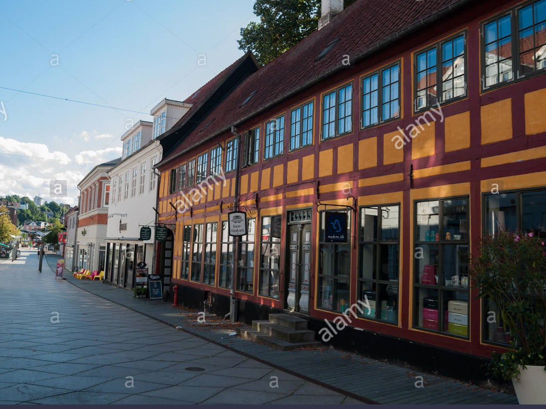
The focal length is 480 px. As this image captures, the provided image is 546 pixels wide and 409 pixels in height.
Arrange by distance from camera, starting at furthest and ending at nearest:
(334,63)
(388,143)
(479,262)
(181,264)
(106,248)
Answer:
1. (106,248)
2. (181,264)
3. (334,63)
4. (388,143)
5. (479,262)

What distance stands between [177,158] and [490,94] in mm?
16265

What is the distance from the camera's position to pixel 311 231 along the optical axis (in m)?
11.6

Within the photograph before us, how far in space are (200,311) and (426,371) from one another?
11.2m

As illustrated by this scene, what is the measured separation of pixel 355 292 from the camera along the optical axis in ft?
32.4

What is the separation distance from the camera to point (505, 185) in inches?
283

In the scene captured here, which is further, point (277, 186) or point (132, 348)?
point (277, 186)

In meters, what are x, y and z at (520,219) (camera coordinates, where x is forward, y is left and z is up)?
(6.91, -3.53, -0.21)

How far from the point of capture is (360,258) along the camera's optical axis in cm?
991

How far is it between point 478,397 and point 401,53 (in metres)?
6.29

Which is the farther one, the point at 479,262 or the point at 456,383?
the point at 456,383

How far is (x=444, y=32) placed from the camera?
8594 mm

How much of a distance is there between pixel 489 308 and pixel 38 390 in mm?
6638

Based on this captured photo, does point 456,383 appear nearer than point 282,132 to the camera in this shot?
Yes

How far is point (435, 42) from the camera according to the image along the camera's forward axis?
28.8 ft

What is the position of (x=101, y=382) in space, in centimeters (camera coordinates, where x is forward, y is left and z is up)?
(728, 263, -274)

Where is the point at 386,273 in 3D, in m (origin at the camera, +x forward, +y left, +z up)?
(9.19, -2.18, -1.32)

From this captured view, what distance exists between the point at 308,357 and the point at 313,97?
6292 mm

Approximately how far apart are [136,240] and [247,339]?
15.6 m

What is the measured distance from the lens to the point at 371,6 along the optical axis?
1354cm

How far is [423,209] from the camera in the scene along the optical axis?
8.58 meters

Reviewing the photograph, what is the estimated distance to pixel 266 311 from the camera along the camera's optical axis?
13.2 meters

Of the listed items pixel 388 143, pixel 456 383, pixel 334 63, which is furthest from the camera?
pixel 334 63
